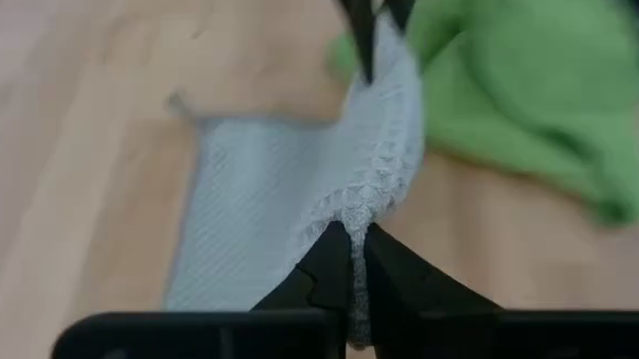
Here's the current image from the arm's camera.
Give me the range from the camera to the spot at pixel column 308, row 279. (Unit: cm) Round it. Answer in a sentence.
From the viewpoint of this photo, the spot at pixel column 308, row 279 is 7 centimeters away.
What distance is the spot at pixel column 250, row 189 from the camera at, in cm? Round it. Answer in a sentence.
The spot at pixel column 250, row 189 appears at a camera distance of 24 centimeters.
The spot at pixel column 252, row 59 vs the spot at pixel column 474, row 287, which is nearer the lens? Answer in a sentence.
The spot at pixel column 252, row 59 and the spot at pixel column 474, row 287 differ in depth, and the closer of them is the spot at pixel column 474, row 287.
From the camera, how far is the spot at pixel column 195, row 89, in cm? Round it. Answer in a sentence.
The camera is separated from the spot at pixel column 195, row 89 by 27 centimeters.
